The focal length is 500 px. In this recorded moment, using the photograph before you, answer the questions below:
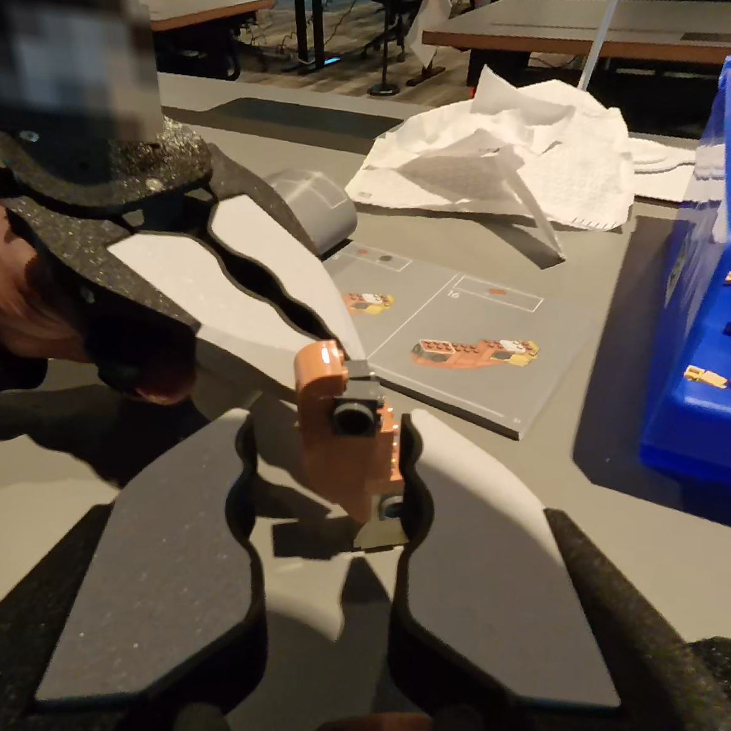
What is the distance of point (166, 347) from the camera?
0.178 m

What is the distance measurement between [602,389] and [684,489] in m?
0.068

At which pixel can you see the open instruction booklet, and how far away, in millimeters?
(463, 352), 292 millimeters

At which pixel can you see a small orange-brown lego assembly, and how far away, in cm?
[347,436], 14.3 cm

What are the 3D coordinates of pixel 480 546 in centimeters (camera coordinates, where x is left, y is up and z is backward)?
(-1.9, -3.1, -8.3)

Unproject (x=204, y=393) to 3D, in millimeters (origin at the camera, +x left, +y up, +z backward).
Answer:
(63, -12, -189)

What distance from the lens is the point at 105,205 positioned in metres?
0.169

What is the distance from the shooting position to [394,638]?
70mm

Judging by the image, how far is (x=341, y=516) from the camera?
8.11 inches

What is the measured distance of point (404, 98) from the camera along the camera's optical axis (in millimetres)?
4019

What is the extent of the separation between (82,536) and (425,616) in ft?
0.190

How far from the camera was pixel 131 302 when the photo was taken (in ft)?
0.502

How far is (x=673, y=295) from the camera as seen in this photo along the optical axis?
0.946 feet

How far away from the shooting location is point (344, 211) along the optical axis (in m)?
0.377
